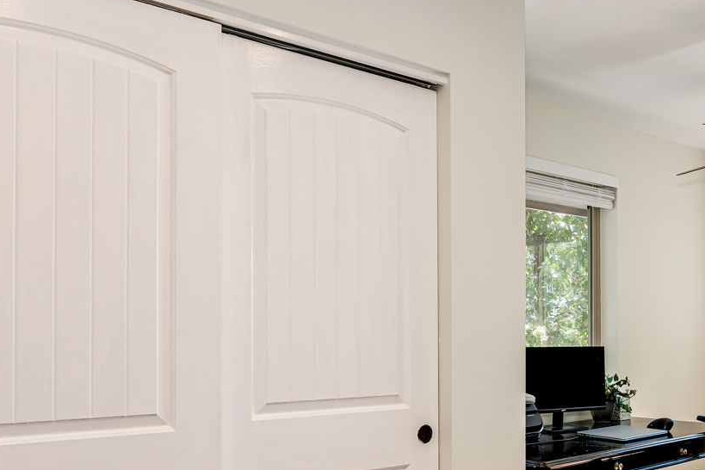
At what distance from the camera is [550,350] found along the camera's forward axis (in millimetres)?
3344

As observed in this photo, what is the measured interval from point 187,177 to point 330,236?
1.46 ft

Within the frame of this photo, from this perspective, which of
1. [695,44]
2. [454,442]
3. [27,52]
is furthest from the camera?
[695,44]

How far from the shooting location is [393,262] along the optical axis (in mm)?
2295

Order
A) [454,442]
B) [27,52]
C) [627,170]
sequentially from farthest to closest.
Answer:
[627,170], [454,442], [27,52]

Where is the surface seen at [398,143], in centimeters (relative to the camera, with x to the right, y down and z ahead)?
(17, -28, 236)

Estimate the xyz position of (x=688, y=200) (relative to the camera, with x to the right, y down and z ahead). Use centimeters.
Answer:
(221, -22, 459)

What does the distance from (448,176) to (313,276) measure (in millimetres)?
585

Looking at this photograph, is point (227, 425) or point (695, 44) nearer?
point (227, 425)

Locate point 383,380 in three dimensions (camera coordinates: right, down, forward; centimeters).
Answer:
(11, 46, 223)

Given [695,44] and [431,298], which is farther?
[695,44]

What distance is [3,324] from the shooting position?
171cm

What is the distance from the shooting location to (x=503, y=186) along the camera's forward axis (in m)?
2.52

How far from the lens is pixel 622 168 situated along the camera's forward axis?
4.22 meters

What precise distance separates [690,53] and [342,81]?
182 cm

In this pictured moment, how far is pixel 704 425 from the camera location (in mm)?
3543

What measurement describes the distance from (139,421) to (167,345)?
20cm

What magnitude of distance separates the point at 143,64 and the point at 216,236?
0.45m

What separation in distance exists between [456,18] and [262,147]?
0.84m

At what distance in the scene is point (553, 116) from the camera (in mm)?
3928

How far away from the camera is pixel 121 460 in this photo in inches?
70.3

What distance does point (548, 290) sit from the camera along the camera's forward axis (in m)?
3.89

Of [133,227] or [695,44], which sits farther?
[695,44]
